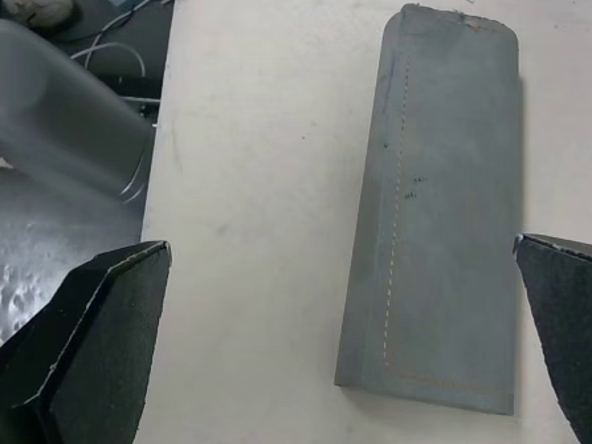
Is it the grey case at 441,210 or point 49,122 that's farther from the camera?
Point 49,122.
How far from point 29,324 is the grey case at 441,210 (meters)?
Approximately 0.154 m.
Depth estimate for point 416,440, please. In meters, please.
Approximately 0.191 m.
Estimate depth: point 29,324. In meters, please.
Approximately 0.068 m.
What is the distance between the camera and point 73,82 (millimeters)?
Approximately 381 mm.
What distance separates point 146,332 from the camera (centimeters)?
Approximately 9.2 cm.
